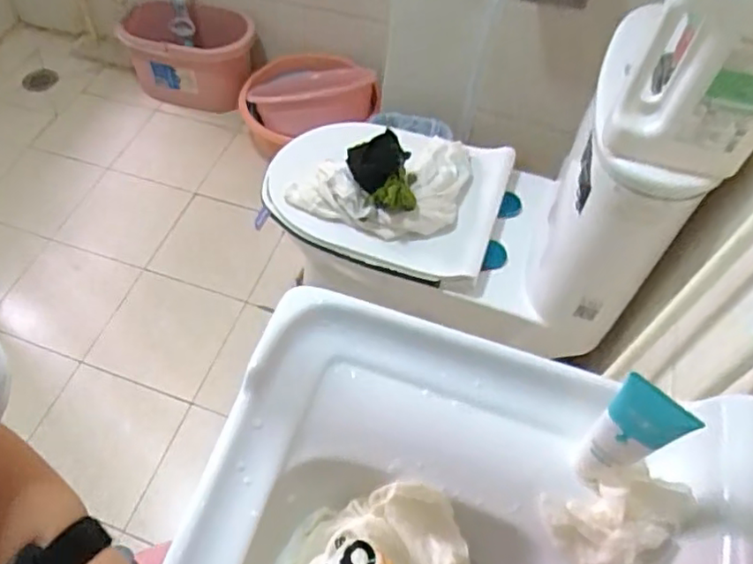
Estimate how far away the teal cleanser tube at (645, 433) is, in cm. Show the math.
Edges: (660, 388), (588, 484)
Real span ≈ 10.5 cm
Span in the image = √((660 − 588)² + (484 − 388)²) = 120 px
Focal length ≈ 630 px
Depth = focal length × real span / span in the image = 630 × 10.5 / 120 = 55.1 cm
